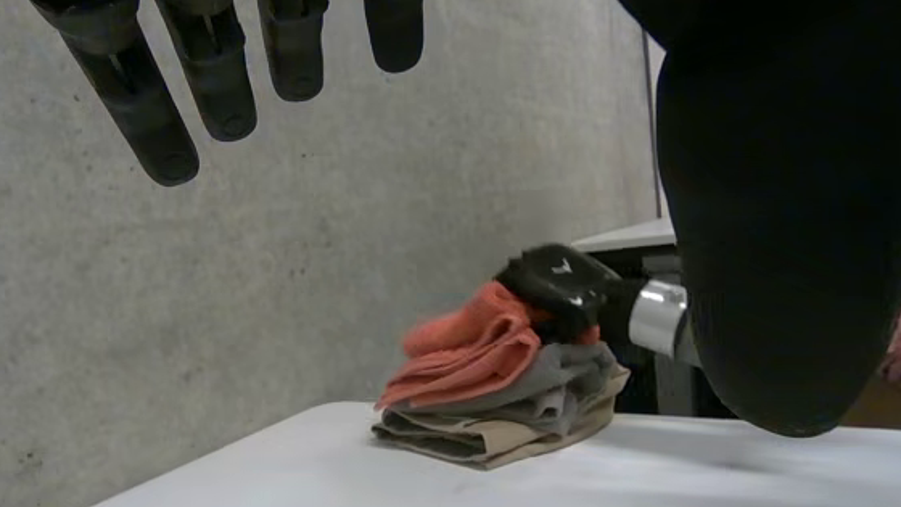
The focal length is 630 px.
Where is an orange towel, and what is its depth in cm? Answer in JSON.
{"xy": [469, 354], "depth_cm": 62.4}
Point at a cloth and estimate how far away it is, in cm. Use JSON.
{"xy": [475, 443], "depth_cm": 64.3}
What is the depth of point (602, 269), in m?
0.633
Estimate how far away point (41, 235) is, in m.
0.661
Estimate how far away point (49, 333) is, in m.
0.667
